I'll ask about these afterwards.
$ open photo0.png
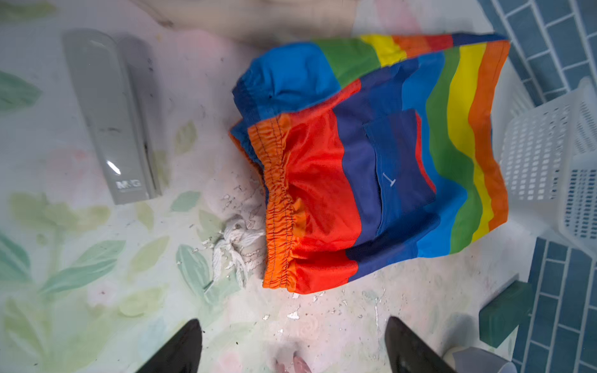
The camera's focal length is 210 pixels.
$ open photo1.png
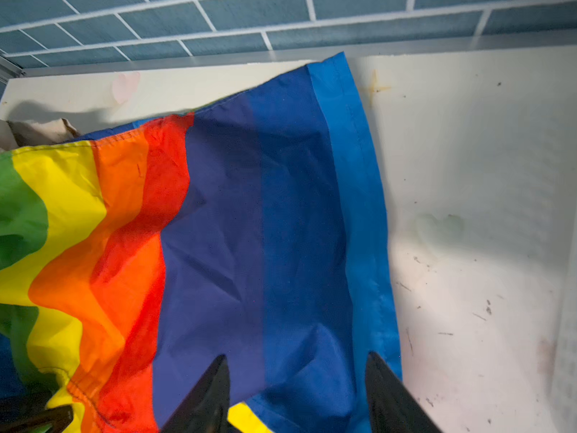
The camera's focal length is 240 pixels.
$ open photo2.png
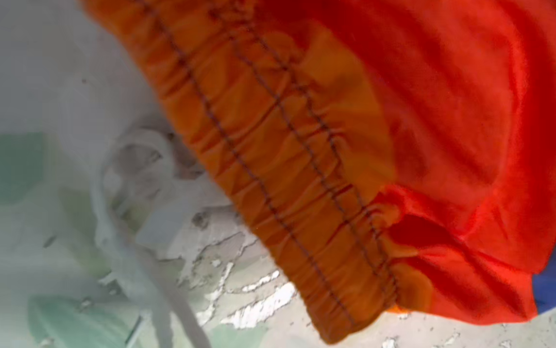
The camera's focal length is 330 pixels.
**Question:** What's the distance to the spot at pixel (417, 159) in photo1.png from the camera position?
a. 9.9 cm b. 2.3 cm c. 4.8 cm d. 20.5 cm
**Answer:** d. 20.5 cm

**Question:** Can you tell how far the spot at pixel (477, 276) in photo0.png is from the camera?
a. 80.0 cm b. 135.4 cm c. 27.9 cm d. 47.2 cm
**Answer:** d. 47.2 cm

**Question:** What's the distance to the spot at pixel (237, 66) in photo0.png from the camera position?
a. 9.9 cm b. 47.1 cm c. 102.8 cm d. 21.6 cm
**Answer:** d. 21.6 cm

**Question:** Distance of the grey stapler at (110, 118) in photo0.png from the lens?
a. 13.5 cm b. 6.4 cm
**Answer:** a. 13.5 cm

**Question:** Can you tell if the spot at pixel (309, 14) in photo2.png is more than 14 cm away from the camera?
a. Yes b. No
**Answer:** b. No

